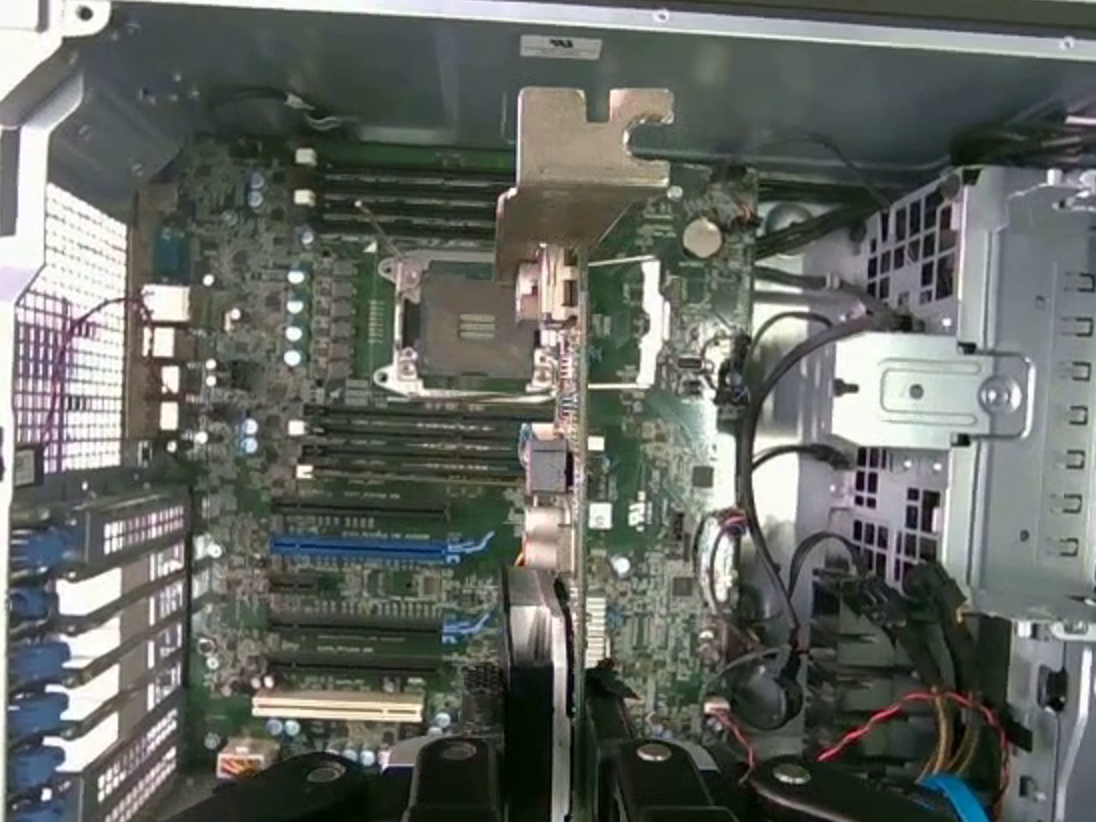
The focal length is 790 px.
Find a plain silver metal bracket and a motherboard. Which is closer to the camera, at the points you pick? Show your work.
Plain silver metal bracket: pixel (911, 391), depth ≈ 33.2 cm
Motherboard: pixel (369, 393), depth ≈ 40.5 cm
Compare the depths: 33.2 < 40.5
Answer: plain silver metal bracket
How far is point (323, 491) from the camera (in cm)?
40.6
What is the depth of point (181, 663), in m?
0.401
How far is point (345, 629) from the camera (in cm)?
40.8
